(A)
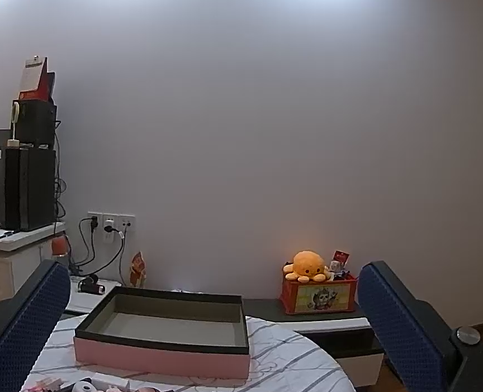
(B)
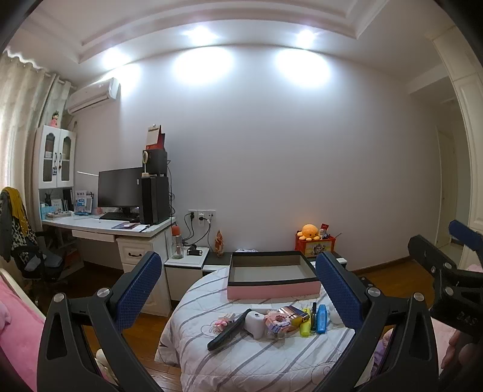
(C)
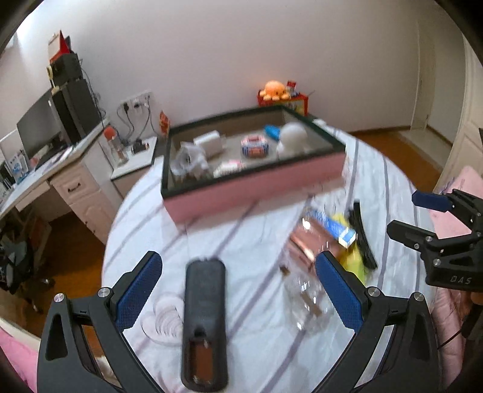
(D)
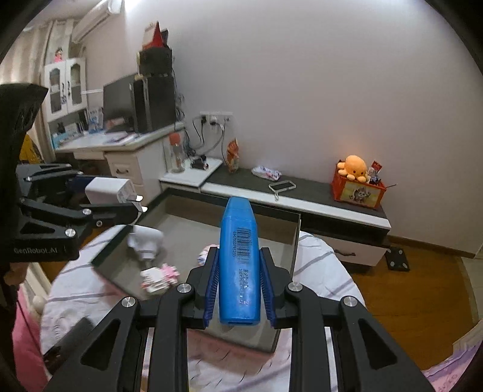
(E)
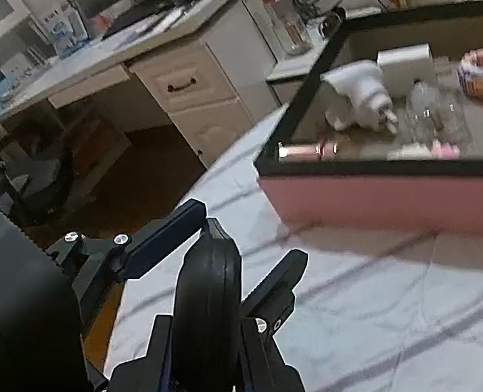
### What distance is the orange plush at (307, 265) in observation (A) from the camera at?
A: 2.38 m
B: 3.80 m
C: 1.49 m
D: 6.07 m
C

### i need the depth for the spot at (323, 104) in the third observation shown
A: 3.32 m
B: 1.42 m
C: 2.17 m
B

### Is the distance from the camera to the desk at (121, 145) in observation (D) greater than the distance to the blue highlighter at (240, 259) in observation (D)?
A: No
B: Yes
B

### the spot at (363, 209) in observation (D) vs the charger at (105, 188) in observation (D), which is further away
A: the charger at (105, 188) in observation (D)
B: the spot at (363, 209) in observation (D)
B

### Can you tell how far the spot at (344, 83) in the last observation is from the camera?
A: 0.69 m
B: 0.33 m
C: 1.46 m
B

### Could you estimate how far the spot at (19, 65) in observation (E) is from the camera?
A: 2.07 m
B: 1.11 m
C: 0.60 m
A

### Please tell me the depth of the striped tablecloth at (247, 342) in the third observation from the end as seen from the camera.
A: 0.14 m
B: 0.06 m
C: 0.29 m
A

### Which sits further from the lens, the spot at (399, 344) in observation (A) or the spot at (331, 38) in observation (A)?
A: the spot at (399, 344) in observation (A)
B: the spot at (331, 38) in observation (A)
B

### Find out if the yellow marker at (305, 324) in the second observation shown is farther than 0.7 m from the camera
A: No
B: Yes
A

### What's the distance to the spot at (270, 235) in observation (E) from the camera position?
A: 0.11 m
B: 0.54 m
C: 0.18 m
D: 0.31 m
D

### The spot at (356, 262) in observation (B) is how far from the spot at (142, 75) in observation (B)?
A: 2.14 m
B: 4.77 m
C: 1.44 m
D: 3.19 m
D

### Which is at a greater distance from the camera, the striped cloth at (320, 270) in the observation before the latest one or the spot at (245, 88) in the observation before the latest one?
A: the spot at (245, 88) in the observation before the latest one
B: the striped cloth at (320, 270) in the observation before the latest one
A

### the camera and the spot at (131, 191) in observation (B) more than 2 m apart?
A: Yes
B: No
B

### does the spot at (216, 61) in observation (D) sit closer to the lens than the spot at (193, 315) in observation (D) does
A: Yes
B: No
B

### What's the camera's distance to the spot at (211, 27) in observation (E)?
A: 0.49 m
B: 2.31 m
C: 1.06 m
C

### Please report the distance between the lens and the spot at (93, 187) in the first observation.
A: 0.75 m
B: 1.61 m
B

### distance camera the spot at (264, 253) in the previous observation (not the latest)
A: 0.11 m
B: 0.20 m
A

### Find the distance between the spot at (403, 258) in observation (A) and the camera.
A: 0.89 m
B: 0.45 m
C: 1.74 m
C

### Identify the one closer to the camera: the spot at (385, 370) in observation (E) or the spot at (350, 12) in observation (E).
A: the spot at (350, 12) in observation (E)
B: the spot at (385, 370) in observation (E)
B

